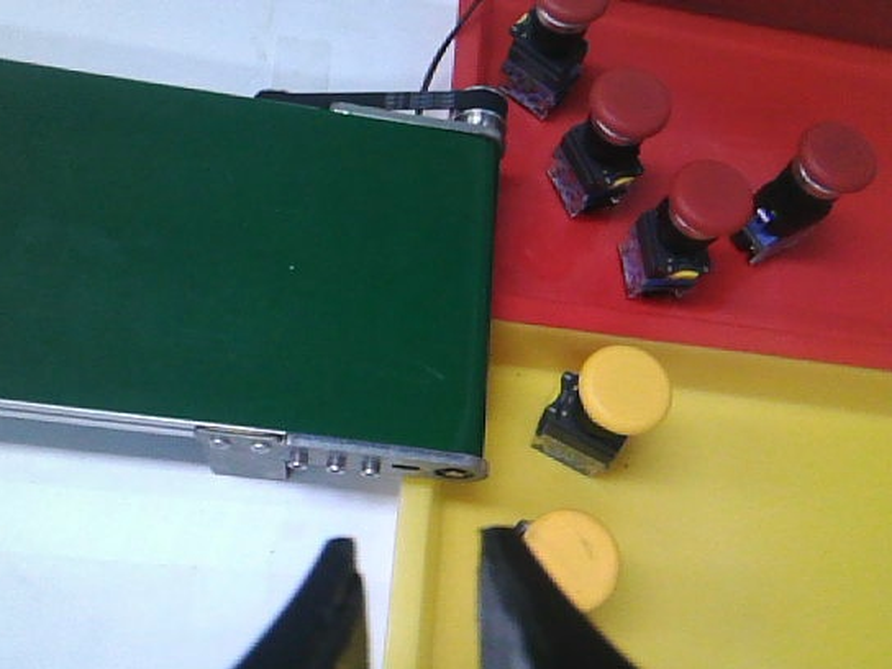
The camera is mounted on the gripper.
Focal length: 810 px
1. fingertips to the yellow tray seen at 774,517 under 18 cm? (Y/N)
N
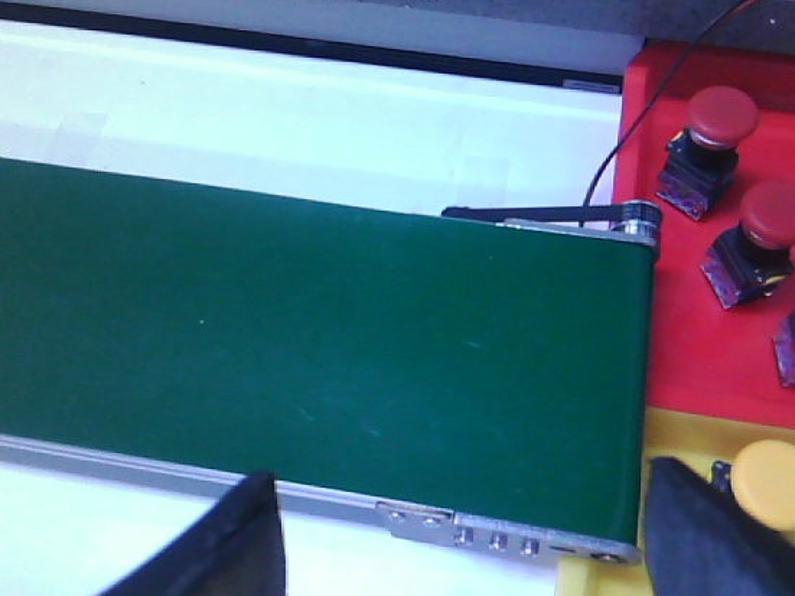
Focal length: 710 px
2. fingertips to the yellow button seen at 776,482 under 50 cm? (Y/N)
Y
